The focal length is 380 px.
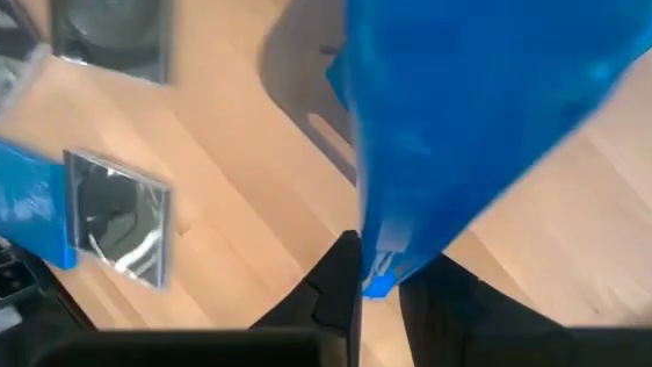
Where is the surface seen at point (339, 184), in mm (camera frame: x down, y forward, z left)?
(0, 297, -11)

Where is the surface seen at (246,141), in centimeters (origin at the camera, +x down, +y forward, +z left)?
(-3.6, 32.3, 6.8)

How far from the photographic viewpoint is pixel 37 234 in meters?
0.464

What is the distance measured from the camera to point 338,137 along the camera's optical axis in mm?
288

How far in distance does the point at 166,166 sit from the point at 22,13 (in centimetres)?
22.7

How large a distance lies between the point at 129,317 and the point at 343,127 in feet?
1.204

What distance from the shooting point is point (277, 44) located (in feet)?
0.949

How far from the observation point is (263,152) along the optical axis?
318mm

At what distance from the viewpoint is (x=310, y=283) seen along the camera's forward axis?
0.228 ft

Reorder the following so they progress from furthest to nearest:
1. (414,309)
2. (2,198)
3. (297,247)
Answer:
(2,198)
(297,247)
(414,309)

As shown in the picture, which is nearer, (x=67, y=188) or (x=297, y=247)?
(x=297, y=247)

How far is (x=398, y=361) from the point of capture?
1.032 feet

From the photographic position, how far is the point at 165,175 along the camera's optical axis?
1.221 ft

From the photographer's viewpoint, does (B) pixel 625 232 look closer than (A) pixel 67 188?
Yes

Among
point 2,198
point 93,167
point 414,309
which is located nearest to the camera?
point 414,309

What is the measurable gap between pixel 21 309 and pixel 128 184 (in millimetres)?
275

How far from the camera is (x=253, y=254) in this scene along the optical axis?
1.150 feet

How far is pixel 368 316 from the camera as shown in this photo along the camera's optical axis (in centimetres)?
31.6

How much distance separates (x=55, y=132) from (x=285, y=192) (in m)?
0.297

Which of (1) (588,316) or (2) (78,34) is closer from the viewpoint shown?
(1) (588,316)

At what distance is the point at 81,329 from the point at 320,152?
43.4 centimetres

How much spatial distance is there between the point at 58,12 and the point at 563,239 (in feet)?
1.596

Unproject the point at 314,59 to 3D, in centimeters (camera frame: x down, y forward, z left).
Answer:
(-9.2, 28.0, 0.8)
